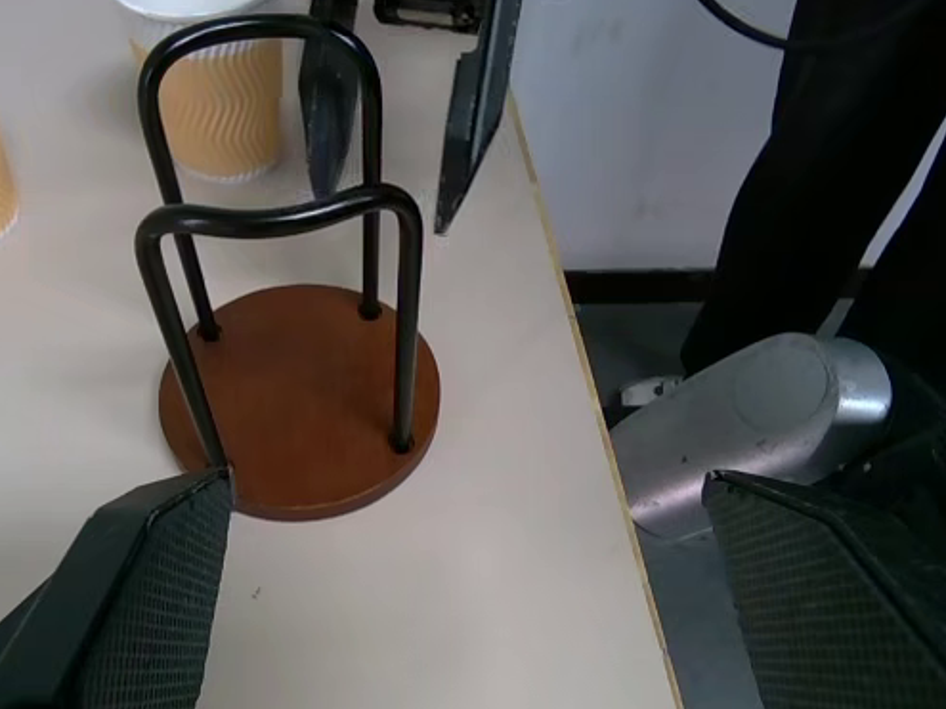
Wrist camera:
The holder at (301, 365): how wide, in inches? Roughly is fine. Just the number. 3
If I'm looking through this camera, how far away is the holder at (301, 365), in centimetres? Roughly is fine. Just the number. 29
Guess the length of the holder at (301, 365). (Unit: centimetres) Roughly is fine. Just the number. 15
